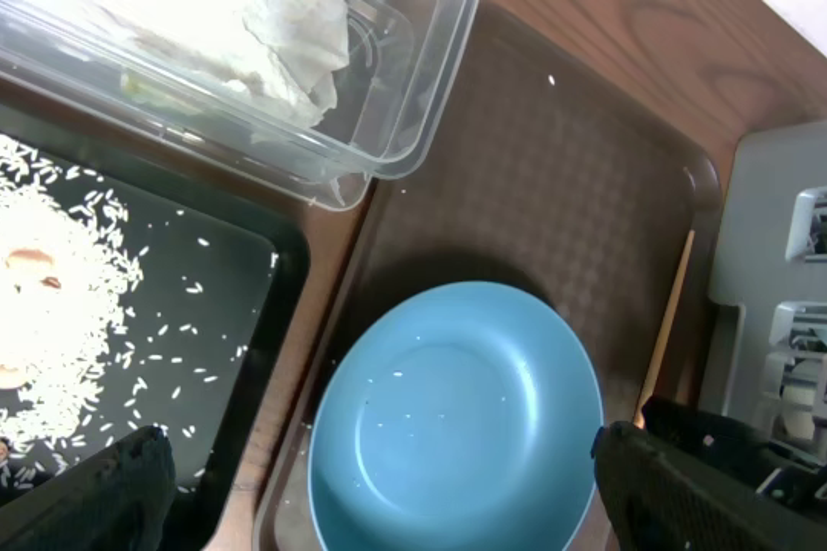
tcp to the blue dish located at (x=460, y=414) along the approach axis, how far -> Around 19.3 cm to go.
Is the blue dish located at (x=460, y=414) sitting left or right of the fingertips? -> It's right for the blue dish located at (x=460, y=414).
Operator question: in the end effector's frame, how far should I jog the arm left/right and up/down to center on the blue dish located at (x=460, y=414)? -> Move 5.4 cm right and 16.1 cm down.
